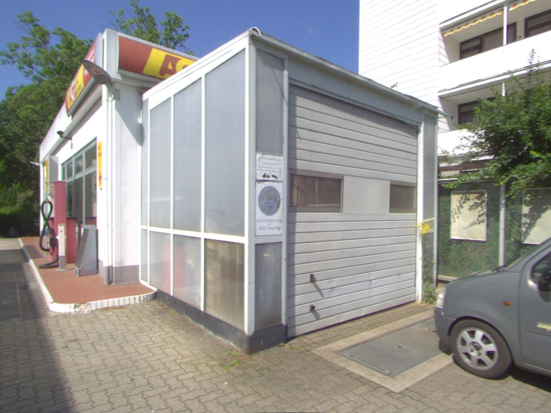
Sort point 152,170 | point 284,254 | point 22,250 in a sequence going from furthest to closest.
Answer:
point 22,250 → point 152,170 → point 284,254

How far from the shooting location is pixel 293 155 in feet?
13.5

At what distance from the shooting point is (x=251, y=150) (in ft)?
12.0

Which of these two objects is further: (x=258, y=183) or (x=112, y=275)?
(x=112, y=275)

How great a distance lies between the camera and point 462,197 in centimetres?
616

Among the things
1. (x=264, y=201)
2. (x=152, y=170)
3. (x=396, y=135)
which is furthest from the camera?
(x=152, y=170)

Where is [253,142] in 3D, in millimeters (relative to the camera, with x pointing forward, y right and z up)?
(3658, -232, 663)

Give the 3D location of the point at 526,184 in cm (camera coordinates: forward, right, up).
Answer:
(466, 355, 29)

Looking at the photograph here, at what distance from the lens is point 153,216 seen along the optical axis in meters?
6.30

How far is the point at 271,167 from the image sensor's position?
3.81 metres

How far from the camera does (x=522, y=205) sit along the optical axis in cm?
545

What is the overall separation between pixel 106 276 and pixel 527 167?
24.0ft

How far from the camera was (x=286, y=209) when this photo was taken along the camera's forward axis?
3.95 meters

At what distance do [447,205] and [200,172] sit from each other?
4.73m

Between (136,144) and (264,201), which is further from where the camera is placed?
(136,144)

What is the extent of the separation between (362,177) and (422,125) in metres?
1.88

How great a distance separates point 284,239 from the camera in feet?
12.9

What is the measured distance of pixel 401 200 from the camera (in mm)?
6845

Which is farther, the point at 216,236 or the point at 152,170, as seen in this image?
the point at 152,170

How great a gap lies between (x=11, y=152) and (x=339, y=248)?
3777 centimetres

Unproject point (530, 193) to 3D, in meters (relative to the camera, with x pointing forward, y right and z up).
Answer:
(5.14, 3.99, 0.19)

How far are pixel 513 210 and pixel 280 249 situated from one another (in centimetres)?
437

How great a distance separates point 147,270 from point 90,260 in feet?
6.17
